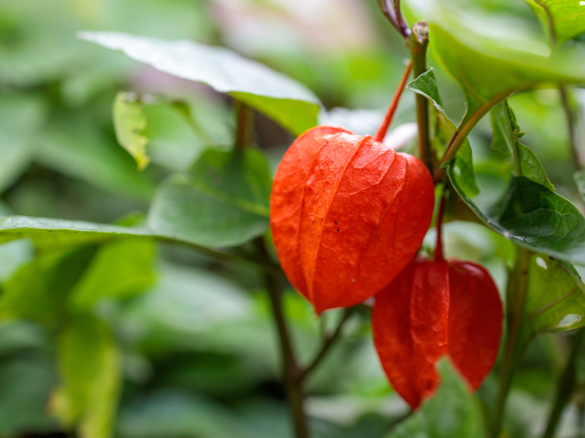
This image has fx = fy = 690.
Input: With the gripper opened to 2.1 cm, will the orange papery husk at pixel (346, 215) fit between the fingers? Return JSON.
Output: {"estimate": false}
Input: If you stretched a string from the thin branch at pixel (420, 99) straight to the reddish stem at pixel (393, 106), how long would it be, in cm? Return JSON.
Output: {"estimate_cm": 1.3}
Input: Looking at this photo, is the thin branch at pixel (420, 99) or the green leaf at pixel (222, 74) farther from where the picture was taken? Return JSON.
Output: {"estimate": "green leaf"}
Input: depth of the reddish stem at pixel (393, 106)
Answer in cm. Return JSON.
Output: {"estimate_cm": 19.6}
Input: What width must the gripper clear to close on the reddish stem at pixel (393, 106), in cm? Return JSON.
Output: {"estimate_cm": 0.2}
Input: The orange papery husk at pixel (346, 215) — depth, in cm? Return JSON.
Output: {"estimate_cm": 18.0}
